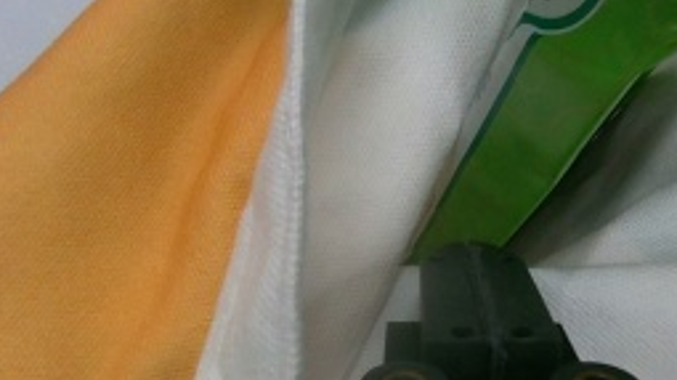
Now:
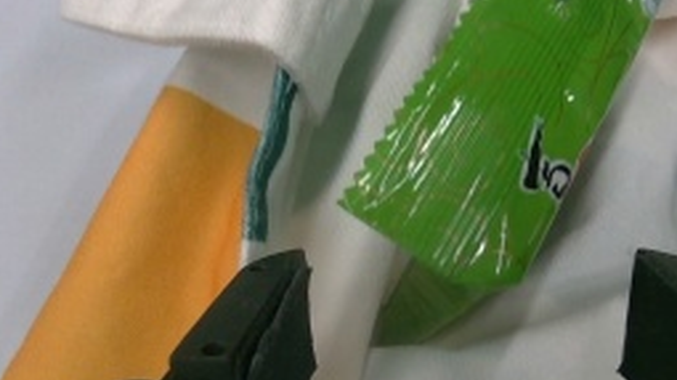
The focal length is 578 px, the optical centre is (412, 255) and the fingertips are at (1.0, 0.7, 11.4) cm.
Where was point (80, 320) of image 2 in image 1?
[25, 137]
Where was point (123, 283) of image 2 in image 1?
[96, 103]
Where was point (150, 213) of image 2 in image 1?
[154, 27]
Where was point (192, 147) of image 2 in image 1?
out of view
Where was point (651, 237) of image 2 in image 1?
out of view
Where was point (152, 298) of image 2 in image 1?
[130, 137]
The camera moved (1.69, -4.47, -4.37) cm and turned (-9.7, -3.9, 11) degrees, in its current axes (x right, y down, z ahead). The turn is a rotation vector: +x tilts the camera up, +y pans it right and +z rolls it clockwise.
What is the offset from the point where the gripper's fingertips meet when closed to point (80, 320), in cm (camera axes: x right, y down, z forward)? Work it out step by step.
Same point in image 1: (25, 137)
Lens distortion: small
With the camera's turn undone = (25, 137) rotated by (9.7, 3.9, -11) degrees = (42, 113)
Shift in y = 113 - 320 = -207 px
Pixels from centre = 113 - 255 = -142 px
Depth = (focal length * move down - pixels from centre * move ahead) / shift = (578 * (-4.47) - (-142) * (-4.37)) / (-207) = (-2583.66 - 620.54) / (-207) = -3204.2 / (-207) = 15.5 cm
Right of the camera = (x - centre x) * depth / focal length = (80 - 412) * 15.5 / 578 = -8.9 cm
Down from the camera = (y - centre y) * depth / focal length = (320 - 255) * 15.5 / 578 = 1.7 cm
Offset = (right, down, depth) - fingertips = (-8.9, 1.7, 15.5) - (1.0, 0.7, 11.4) = (-9.9, 1.0, 4.1) cm
Between the fingers? no
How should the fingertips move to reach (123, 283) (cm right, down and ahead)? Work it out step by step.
Same point in image 1: (96, 103)
Lens distortion: small
With the camera's turn undone = (96, 103) rotated by (9.7, 3.9, -11) degrees = (98, 63)
Shift in y = 63 - 283 = -220 px
Pixels from centre = 63 - 255 = -192 px
Depth = (focal length * move down - pixels from centre * move ahead) / shift = (578 * (-4.47) - (-192) * (-4.37)) / (-220) = (-2583.66 - 839.04) / (-220) = -3422.7 / (-220) = 15.6 cm
Right of the camera = (x - centre x) * depth / focal length = (123 - 412) * 15.6 / 578 = -7.8 cm
Down from the camera = (y - centre y) * depth / focal length = (283 - 255) * 15.6 / 578 = 0.8 cm
Offset = (right, down, depth) - fingertips = (-7.8, 0.8, 15.6) - (1.0, 0.7, 11.4) = (-8.8, 0.1, 4.2) cm
Between the fingers? no
